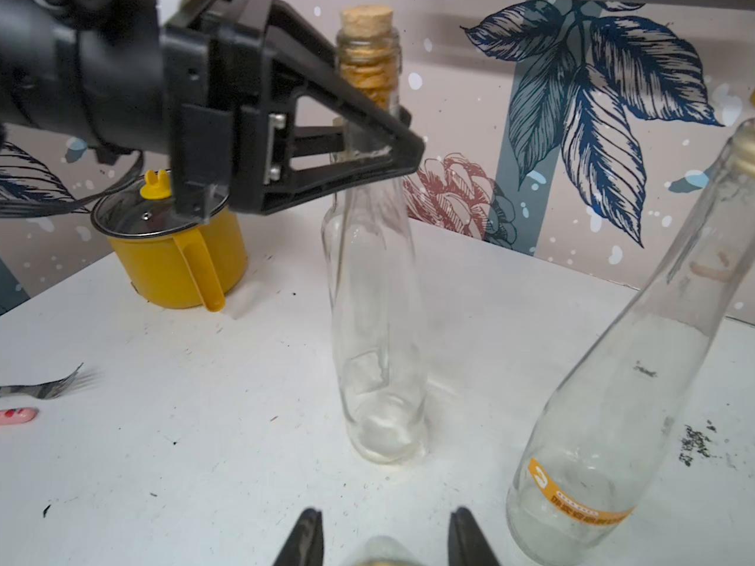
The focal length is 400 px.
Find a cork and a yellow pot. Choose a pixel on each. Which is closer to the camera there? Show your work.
Cork: at (367, 20), depth ≈ 15.8 cm
Yellow pot: at (182, 258), depth ≈ 48.3 cm
Compare the depths: 15.8 < 48.3
Closer to the camera: cork
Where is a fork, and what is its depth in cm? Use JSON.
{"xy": [45, 391], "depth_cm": 45.5}
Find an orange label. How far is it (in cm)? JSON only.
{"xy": [579, 511], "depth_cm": 25.8}
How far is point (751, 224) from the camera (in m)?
0.15
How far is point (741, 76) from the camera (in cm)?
43.2
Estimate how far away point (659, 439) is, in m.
0.22
